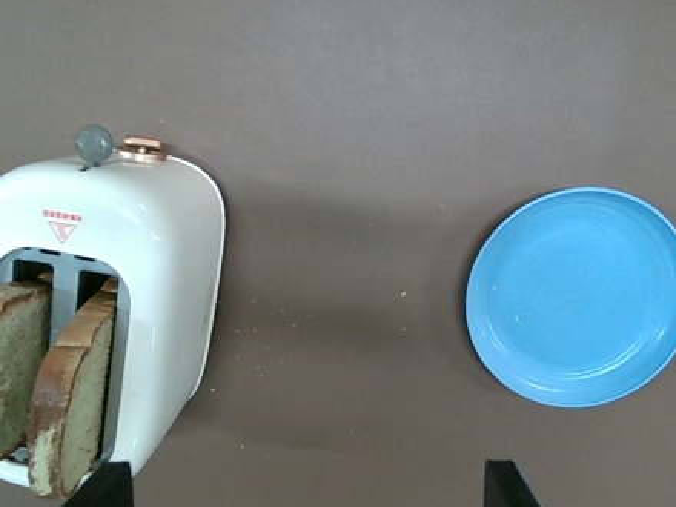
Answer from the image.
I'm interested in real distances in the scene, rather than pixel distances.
> What's the length of the vector from point (288,312) to point (260,186)? A rough figure will do.
0.12m
> What's the length of the vector from point (616,126) to point (108,182)? A rough figure will do.
0.41m
> What's the length of the vector from point (649,100) to point (112,369)? A rough figure will do.
0.47m
